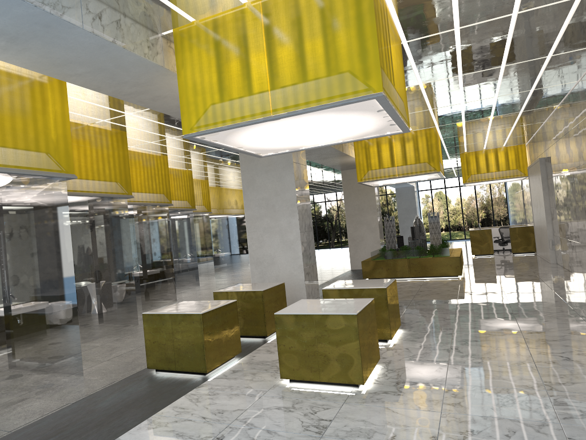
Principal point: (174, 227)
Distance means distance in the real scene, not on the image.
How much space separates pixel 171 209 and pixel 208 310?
46.7 feet

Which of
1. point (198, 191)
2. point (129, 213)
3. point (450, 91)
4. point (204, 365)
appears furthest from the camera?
point (198, 191)

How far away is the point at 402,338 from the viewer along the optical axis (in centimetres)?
1018

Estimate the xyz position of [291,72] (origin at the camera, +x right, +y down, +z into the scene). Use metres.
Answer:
(1.70, -2.23, 7.04)

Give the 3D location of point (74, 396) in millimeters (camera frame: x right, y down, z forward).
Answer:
(-1689, 2848, 8226)

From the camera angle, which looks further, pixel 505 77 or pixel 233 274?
pixel 233 274

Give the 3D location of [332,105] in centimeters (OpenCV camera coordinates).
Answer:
(220, -168, 676)

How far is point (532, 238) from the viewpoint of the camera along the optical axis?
1026 inches

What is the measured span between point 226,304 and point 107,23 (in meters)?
5.43

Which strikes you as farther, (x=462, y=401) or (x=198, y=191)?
(x=198, y=191)

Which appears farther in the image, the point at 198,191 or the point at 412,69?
the point at 198,191

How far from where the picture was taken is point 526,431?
5.47 m

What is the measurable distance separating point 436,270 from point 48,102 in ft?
55.0

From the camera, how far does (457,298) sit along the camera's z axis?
14.4 metres

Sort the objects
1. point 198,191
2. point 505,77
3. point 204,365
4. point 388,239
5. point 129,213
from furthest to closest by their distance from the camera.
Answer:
point 198,191
point 129,213
point 388,239
point 505,77
point 204,365

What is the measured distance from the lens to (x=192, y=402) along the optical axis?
7.42 m

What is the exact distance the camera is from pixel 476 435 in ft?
18.0

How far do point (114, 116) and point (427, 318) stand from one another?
9414mm

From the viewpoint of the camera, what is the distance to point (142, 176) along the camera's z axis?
18.3 metres

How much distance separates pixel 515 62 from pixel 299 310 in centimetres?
868

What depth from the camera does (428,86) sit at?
1291 cm

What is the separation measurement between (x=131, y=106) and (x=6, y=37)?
5928 millimetres

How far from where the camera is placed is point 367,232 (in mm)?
25869
